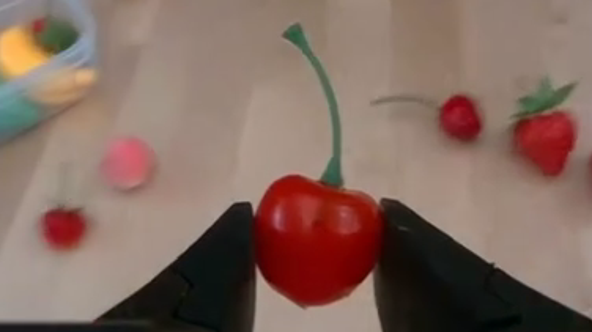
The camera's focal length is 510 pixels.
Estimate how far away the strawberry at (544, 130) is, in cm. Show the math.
True size ≈ 5.4 cm
Endpoints: (544, 79), (544, 173)
Size in pixels = 173 - 79 = 94 px
Distance from the camera = focal length · true size / size in pixels = 510 · 5.4 / 94 = 29.3 cm
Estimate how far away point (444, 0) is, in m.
0.374
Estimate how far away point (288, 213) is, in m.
0.091
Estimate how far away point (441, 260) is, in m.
0.078
